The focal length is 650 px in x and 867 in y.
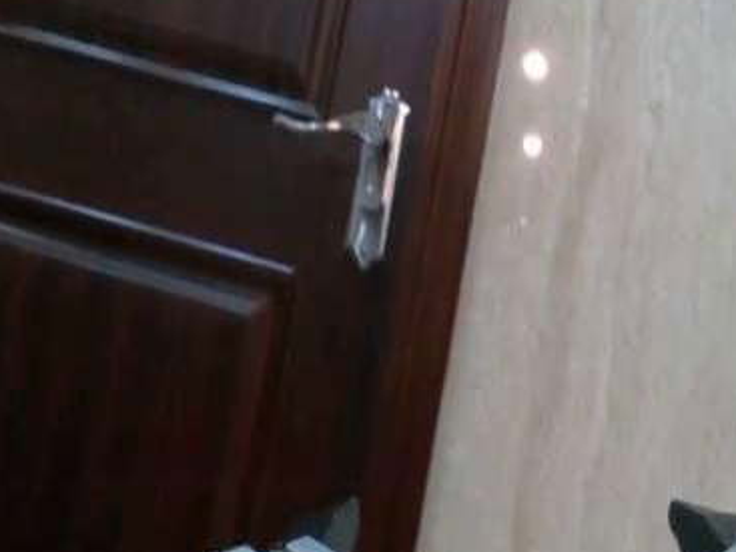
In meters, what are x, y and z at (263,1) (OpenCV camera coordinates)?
(-0.108, -0.225, 0.745)

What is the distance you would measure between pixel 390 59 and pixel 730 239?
37.6cm

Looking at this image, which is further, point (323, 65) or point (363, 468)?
point (323, 65)

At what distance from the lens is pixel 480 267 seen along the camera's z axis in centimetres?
56.8

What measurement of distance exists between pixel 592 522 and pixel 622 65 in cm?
30.8

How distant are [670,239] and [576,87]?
0.440 ft

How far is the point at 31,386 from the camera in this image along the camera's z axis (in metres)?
0.753

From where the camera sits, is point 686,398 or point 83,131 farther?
point 83,131

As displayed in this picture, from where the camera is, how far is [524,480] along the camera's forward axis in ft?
1.774

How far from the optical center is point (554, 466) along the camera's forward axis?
1.762 ft

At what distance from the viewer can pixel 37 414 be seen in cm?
74.8

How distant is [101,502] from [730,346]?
638mm

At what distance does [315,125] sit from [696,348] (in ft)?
1.385

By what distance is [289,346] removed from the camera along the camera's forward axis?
70.0cm

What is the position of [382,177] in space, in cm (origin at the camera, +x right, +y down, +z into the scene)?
(1.9, -7.6, 68.1)

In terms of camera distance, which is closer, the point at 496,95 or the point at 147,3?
the point at 496,95

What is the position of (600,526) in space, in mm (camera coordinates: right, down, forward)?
(200, 161, 524)

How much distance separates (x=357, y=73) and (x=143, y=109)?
0.775ft

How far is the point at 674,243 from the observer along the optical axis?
1.758 feet

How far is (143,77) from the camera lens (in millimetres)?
763

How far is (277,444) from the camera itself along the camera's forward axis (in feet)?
2.271
